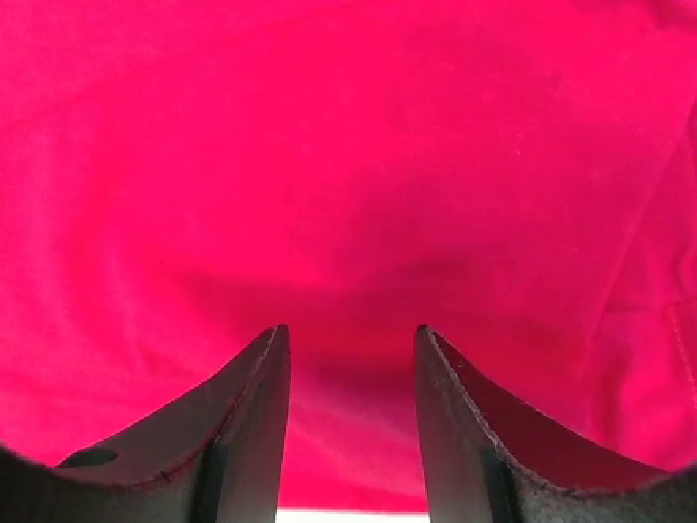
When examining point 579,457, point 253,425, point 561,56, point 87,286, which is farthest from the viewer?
point 87,286

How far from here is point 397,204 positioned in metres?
0.165

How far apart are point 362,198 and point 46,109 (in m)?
0.091

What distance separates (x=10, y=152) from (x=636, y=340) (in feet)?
0.603

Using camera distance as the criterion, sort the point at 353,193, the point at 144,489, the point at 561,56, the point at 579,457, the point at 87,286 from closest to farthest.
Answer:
the point at 144,489 < the point at 579,457 < the point at 561,56 < the point at 353,193 < the point at 87,286

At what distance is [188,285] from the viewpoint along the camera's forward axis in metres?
0.186

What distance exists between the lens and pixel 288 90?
0.159 meters

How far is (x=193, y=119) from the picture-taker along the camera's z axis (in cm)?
16.6

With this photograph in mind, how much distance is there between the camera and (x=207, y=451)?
0.254ft

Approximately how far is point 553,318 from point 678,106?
0.061m

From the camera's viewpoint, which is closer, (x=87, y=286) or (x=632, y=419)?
(x=632, y=419)

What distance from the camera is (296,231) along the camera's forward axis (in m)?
0.174

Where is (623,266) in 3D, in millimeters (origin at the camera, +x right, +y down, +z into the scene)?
(71, 1, 160)

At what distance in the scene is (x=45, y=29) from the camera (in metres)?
0.164

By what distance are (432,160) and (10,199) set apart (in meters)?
0.125

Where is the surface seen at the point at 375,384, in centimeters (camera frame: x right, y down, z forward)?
(0.8, 3.7, 18.6)

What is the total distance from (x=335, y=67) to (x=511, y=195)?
0.180 feet

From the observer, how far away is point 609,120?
148mm

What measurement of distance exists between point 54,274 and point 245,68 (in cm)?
9.0

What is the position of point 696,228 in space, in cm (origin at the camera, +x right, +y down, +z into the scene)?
(8.7, -0.8, 15.4)

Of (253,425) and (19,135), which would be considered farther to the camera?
(19,135)

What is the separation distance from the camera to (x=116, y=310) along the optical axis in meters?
0.193

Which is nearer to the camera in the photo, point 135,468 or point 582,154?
point 135,468
